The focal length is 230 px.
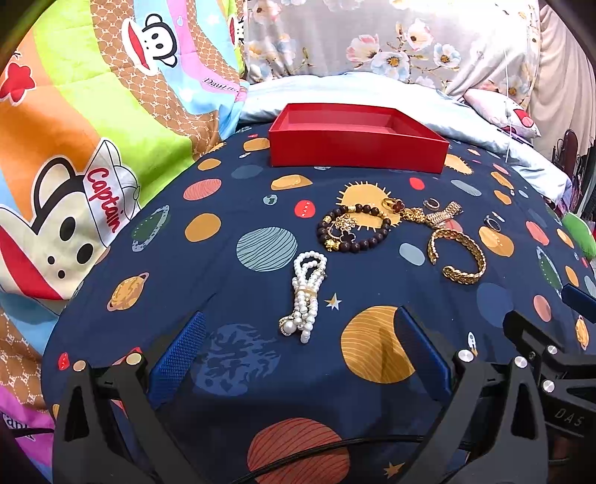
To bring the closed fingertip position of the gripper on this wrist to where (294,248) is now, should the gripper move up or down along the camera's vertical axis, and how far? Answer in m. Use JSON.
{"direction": "up", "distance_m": 0.030}

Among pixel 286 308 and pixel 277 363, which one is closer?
pixel 277 363

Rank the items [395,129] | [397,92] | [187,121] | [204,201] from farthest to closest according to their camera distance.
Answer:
[397,92] → [395,129] → [187,121] → [204,201]

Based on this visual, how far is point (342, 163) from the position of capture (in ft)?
0.903

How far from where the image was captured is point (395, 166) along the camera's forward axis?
0.272m

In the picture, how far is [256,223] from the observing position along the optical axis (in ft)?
0.658

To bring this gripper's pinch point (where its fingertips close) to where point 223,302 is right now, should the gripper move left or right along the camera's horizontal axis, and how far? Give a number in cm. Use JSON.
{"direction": "left", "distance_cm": 4.9}

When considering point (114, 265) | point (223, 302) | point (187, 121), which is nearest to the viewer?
point (223, 302)

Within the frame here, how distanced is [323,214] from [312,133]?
111 mm

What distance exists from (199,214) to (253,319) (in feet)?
0.437

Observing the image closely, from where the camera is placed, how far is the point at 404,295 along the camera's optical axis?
141 millimetres

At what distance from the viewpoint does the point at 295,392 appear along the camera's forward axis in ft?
0.327

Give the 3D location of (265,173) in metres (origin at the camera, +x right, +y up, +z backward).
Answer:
(-0.041, 0.085, -0.273)

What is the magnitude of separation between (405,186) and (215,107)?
0.394 meters

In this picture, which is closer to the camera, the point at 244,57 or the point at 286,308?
the point at 286,308

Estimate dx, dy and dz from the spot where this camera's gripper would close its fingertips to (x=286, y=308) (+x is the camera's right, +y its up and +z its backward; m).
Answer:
(-0.007, -0.007, -0.008)

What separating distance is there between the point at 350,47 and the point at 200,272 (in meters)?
1.285

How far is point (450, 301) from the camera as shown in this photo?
0.134 m

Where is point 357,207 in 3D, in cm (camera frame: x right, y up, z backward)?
(5.6, 3.2, -20.9)

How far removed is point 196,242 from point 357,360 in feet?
0.510

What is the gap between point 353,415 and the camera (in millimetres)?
89

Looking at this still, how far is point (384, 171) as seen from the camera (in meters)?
0.268

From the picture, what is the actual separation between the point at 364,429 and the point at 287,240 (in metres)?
0.144

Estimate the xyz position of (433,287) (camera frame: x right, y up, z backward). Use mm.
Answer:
(98, -33, -143)

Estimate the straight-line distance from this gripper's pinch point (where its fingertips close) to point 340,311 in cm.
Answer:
2.8

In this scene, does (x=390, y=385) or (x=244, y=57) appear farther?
(x=244, y=57)

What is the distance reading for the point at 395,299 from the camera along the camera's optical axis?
139 mm
